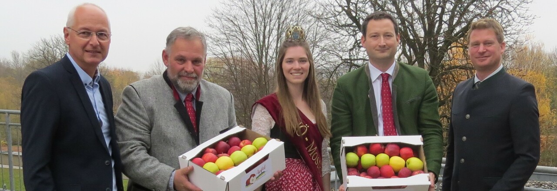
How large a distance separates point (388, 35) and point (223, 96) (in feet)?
4.20

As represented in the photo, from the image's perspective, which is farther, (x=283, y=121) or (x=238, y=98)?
(x=238, y=98)

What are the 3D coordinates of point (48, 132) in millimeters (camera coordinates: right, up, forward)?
(-1198, -191, 2121)

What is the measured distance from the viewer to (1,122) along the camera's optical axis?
561cm

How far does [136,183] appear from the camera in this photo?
274cm

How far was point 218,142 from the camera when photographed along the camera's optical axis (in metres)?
2.46

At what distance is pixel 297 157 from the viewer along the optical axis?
302 centimetres

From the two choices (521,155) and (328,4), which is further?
(328,4)

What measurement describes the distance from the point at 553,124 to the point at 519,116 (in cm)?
2335

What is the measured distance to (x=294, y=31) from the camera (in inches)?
127

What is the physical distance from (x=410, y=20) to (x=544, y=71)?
19042 mm

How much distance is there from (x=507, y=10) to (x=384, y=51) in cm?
1180

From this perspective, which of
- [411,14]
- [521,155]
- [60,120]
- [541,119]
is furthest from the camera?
[541,119]

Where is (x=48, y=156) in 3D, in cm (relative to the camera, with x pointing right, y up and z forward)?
(-121, -33, 215)

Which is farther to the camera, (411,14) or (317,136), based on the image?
(411,14)

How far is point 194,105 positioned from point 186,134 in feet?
0.83

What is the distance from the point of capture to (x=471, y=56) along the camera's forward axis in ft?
9.73

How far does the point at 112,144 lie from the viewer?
2.53m

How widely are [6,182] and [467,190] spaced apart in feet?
21.1

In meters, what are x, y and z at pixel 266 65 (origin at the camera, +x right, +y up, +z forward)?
(-0.66, 1.59, 21.73)

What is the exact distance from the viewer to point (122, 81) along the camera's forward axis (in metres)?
27.1

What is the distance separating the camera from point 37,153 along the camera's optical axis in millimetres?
2105

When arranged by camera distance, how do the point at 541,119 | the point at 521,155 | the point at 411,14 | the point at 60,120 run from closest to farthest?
the point at 60,120 < the point at 521,155 < the point at 411,14 < the point at 541,119
